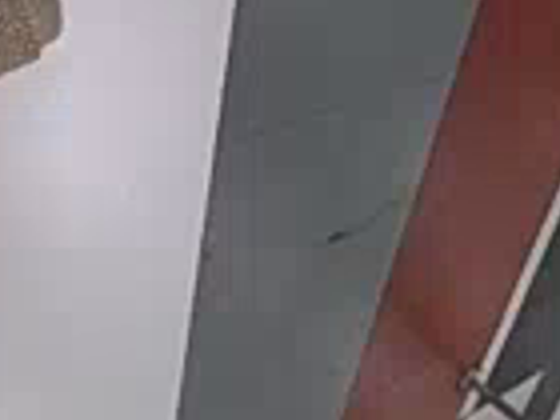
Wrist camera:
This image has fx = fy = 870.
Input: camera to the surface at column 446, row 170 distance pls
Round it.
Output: It's 100 inches away.
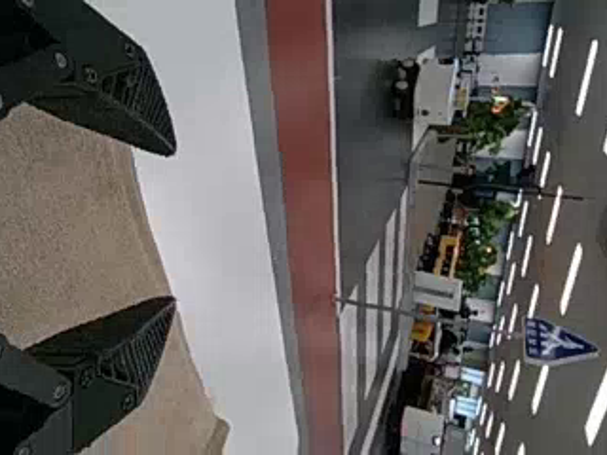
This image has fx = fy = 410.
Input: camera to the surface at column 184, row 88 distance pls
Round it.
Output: It's 15 inches away.
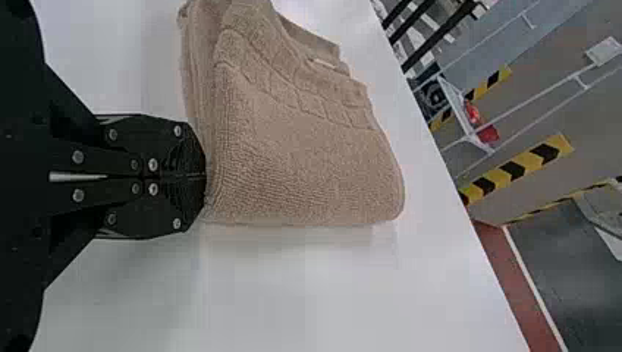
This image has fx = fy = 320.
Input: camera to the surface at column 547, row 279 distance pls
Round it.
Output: It's 108 inches away.
